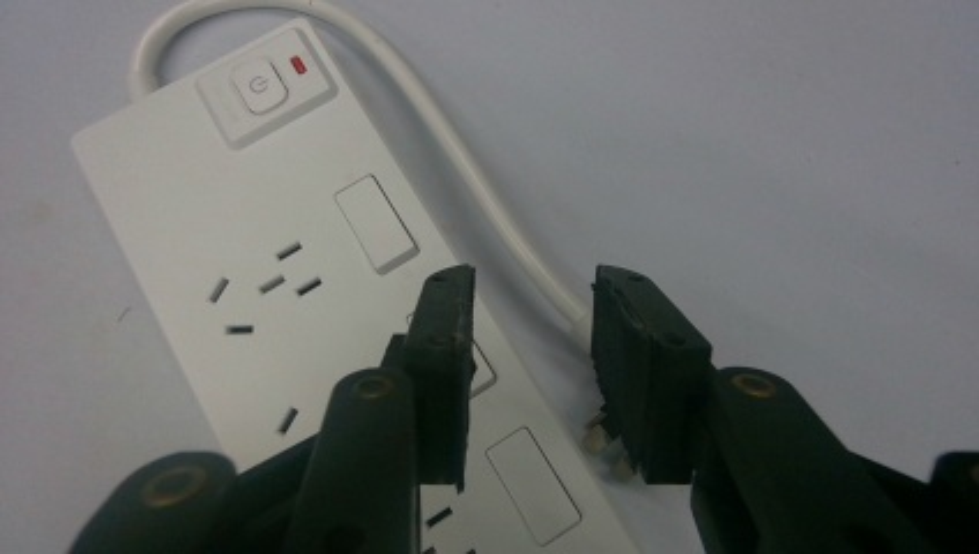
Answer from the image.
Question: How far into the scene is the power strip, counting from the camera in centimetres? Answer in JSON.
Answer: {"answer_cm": 15.1}

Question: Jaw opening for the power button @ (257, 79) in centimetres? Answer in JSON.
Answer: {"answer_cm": 1.4}

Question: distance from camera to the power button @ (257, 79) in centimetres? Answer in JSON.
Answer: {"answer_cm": 15.8}

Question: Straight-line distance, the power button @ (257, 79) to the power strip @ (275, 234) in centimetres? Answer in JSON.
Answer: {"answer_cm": 5.1}

